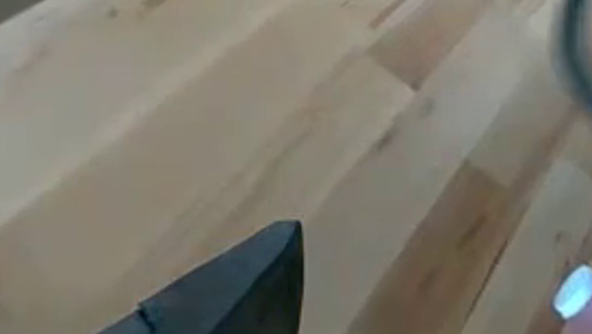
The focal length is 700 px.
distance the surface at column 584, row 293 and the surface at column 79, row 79 approx. 264 mm
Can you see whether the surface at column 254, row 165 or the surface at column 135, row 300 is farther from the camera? the surface at column 254, row 165
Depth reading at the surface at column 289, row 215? approx. 332 mm
